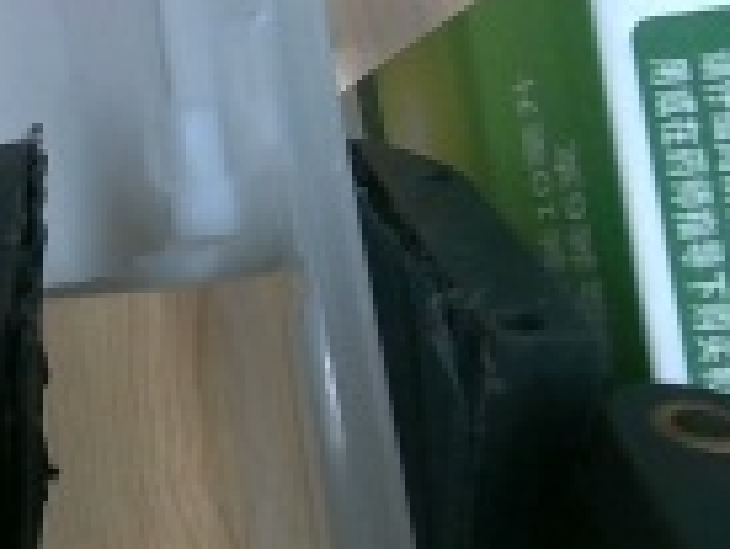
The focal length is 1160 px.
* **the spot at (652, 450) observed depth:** 7.2 centimetres
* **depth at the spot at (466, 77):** 10.9 centimetres
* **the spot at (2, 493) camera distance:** 7.5 centimetres
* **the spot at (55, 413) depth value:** 17.2 centimetres
